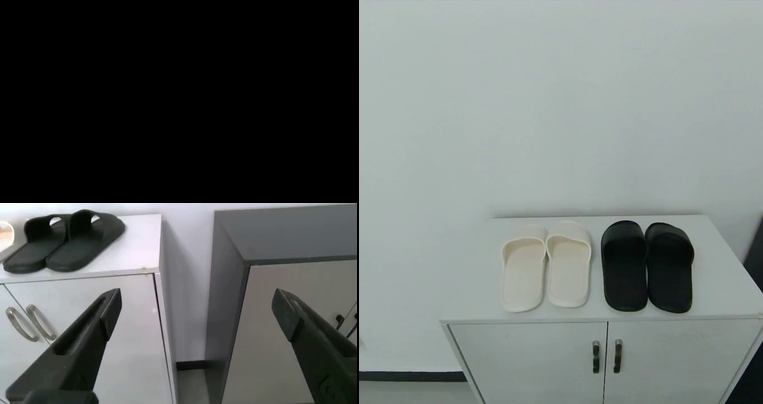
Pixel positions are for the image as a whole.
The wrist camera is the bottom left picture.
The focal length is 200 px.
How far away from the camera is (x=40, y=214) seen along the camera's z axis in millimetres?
560

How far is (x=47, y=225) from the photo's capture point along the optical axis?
499mm

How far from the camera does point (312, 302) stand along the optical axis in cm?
47.7

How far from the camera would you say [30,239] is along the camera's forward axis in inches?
18.21

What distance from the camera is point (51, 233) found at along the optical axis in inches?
18.87
